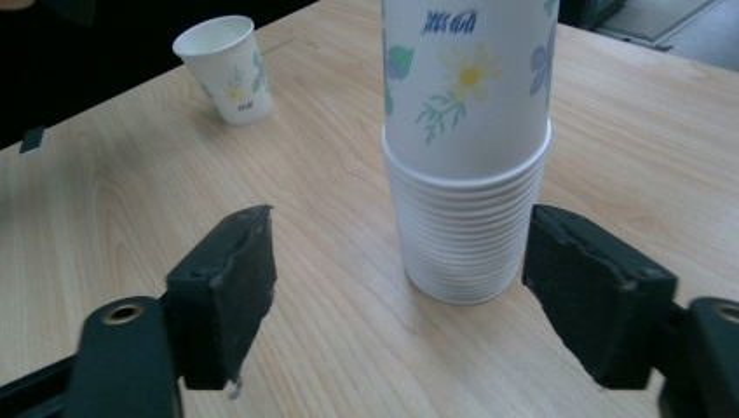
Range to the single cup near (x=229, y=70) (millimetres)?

327 mm.

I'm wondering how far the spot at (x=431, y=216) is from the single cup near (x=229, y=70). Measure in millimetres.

250 mm.

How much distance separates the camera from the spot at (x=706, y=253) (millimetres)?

211 mm.

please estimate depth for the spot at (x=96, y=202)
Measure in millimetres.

333 mm.

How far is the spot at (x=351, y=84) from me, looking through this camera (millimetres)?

390 mm.

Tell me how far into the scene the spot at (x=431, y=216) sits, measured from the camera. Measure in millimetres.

168 mm.

